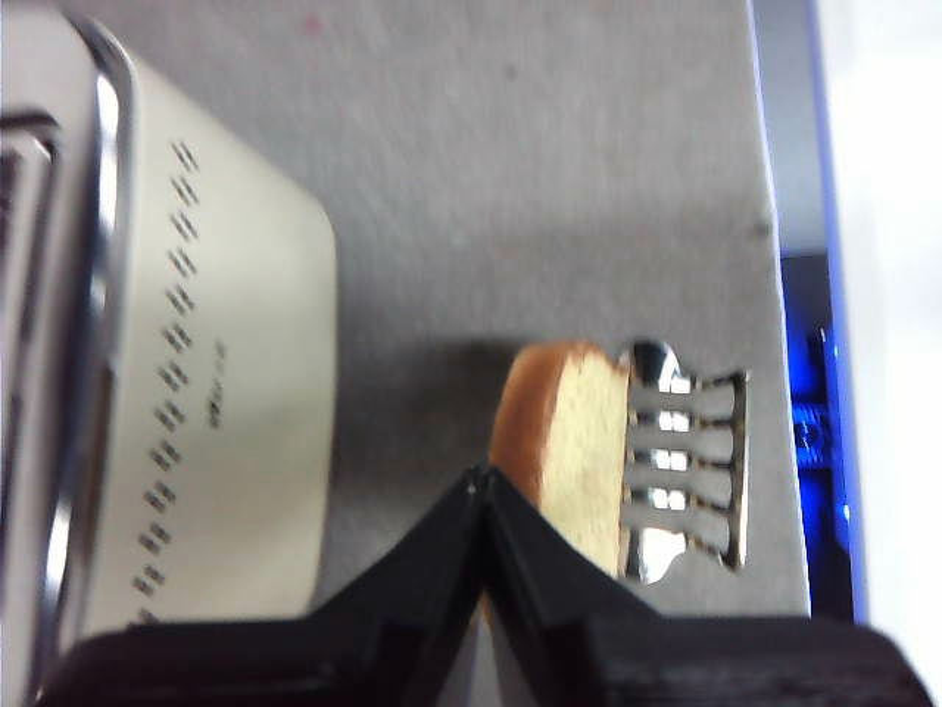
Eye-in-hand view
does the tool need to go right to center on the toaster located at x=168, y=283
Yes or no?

no

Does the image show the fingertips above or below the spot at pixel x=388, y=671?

above

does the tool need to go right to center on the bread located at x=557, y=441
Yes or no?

yes

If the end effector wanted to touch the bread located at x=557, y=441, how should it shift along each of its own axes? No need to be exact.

2cm right, 3cm down, 8cm forward

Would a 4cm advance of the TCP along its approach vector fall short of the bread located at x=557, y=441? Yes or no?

yes

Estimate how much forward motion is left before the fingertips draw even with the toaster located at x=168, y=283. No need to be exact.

11cm

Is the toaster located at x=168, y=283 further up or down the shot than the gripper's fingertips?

up

